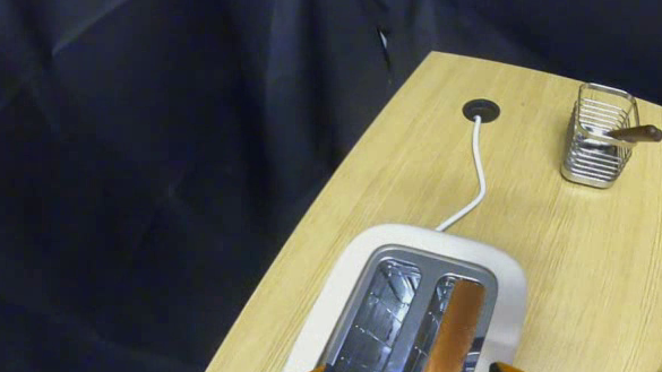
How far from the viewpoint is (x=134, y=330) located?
0.61m

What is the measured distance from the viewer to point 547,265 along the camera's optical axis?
0.34m

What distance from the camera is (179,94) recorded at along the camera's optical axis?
0.67 metres

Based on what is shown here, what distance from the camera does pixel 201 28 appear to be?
0.66m

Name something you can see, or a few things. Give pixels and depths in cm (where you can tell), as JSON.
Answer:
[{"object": "wire utensil holder", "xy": [599, 136]}, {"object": "wooden table", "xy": [585, 274], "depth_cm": 31.9}, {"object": "white toaster", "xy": [415, 342], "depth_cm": 19.0}]

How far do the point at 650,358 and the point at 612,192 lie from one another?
0.797 feet

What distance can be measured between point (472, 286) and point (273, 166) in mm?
804

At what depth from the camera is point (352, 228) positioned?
1.506ft

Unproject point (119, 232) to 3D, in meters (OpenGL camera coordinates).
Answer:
(-0.405, -0.085, -0.613)

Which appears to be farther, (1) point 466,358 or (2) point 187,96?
(2) point 187,96

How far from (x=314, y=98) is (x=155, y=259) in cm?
56.5

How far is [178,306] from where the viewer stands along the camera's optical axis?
71.8 centimetres

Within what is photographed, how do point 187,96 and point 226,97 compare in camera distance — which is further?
point 226,97

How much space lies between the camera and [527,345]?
0.29 meters

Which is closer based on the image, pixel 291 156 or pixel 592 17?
pixel 592 17

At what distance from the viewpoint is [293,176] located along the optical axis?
1.00 m

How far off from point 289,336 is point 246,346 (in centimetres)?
6.1

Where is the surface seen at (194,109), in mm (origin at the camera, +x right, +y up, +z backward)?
(-286, 182, -715)
